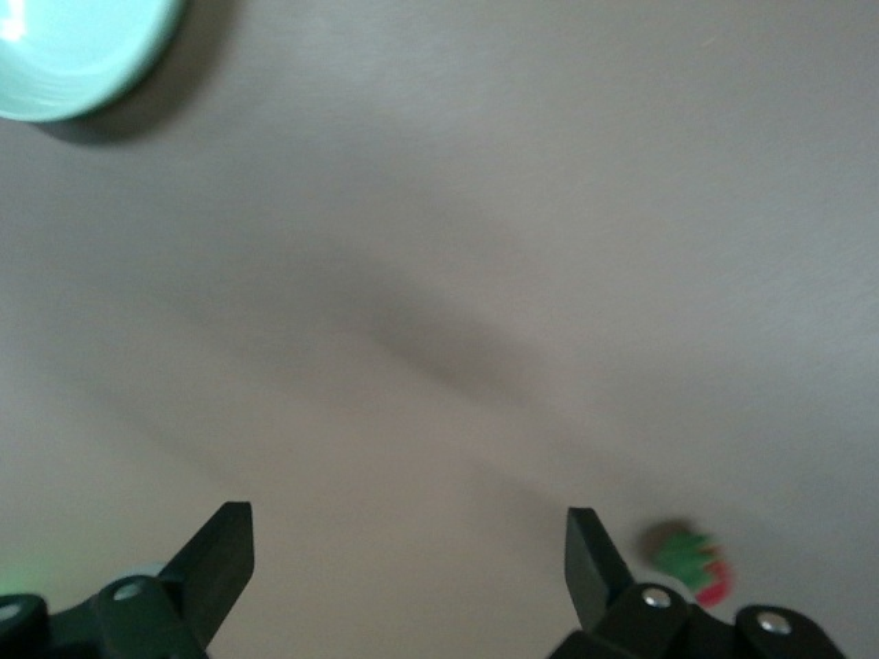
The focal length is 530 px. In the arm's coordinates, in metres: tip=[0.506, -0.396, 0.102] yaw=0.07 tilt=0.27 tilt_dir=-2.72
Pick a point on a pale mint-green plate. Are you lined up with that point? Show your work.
Pale mint-green plate: pixel (72, 54)
Going straight down, the gripper lands at: (476, 422)
Offset right in the picture ~ -0.210 m
Offset up in the picture ~ 0.190 m
Picture right, in the arm's axes = (cos(yaw), sin(yaw)) = (cos(0.07), sin(0.07)) = (0.998, 0.070)
Picture up, in the arm's axes = (-sin(yaw), cos(yaw)) = (-0.070, 0.998)
Move = offset right * picture right + offset up * picture up = -0.210 * (0.998, 0.070) + 0.190 * (-0.070, 0.998) = (-0.223, 0.175) m
Goal = tip + move = (0.506, -0.396) + (-0.223, 0.175) = (0.283, -0.221) m
Length of the move = sqrt((-0.223)**2 + 0.175**2) = 0.283 m
Lined up (within 0.02 m)? 0.283 >= 0.02, so no
